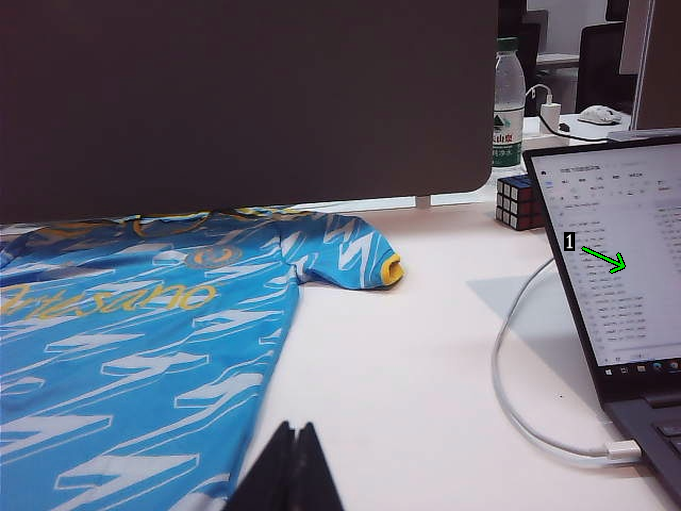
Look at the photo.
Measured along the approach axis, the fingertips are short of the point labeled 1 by 24.6 cm.
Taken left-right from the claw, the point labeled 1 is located 21.0 cm to the right.
